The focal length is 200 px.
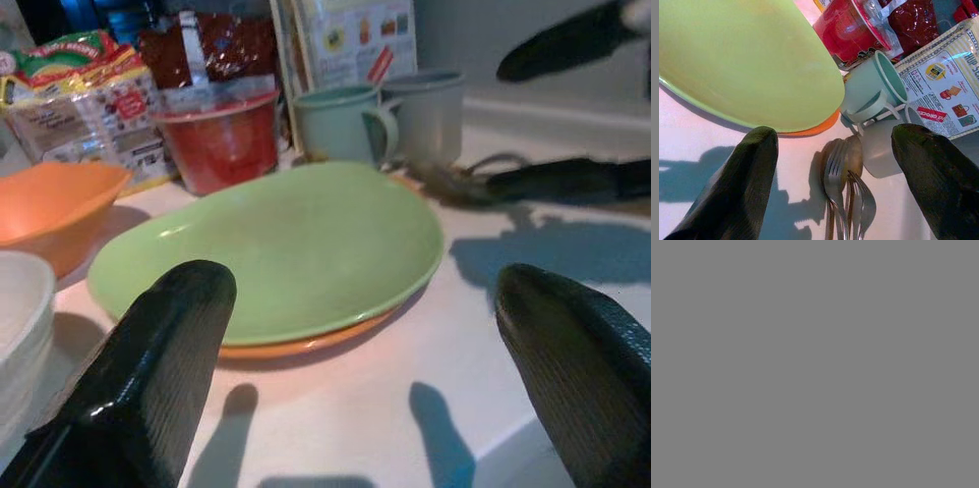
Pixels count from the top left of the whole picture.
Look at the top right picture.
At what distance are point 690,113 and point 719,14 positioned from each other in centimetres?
11.0

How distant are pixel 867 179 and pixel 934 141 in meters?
0.206

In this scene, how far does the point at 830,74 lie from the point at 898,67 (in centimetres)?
14.9

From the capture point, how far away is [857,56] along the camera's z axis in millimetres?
332

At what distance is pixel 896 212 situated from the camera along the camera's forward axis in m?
0.273

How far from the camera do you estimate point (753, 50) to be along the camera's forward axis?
203 mm

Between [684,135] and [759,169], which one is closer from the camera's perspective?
[759,169]

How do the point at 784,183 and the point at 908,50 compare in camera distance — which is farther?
the point at 908,50

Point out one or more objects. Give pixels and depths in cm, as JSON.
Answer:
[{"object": "green mug", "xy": [871, 87], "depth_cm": 26.4}]

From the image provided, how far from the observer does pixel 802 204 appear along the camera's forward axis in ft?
0.576

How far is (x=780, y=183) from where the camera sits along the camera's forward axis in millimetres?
169

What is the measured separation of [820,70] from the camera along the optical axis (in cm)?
27.4

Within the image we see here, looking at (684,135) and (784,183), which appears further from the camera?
(784,183)

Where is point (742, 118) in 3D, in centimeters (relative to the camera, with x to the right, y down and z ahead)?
(-5.0, 0.1, 13.9)

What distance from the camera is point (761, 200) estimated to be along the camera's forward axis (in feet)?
0.257

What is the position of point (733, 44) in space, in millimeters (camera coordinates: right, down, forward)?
(-77, -67, 187)

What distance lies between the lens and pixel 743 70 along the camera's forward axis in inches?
7.08

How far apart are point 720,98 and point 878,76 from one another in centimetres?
19.1
